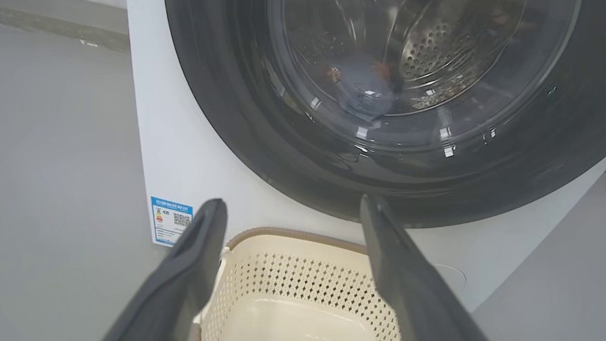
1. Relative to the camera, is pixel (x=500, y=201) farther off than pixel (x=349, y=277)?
no
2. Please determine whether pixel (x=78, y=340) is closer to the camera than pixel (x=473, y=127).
no
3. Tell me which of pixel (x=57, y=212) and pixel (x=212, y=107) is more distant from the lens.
pixel (x=57, y=212)
